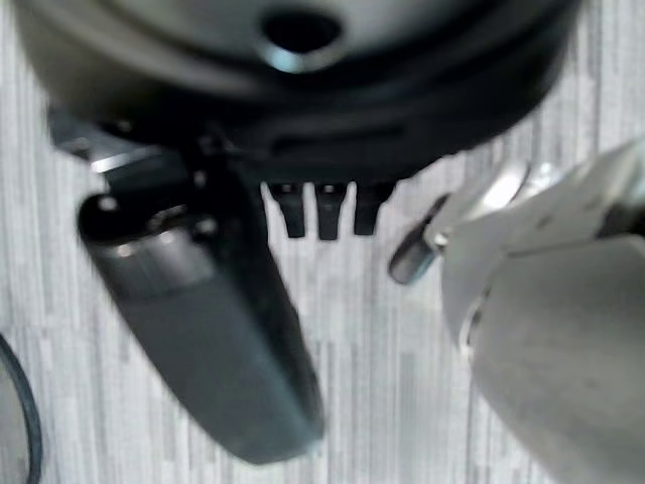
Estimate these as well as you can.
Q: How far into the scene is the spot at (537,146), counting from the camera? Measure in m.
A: Depth: 0.536 m.
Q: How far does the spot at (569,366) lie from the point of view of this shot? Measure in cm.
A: Maybe 8.9 cm.
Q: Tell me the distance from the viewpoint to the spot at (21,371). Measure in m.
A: Maybe 0.639 m.
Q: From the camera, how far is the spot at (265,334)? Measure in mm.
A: Roughly 75 mm from the viewpoint.
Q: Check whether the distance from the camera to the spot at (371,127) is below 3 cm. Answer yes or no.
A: No
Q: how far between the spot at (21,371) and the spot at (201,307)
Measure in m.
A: Approximately 0.874 m.
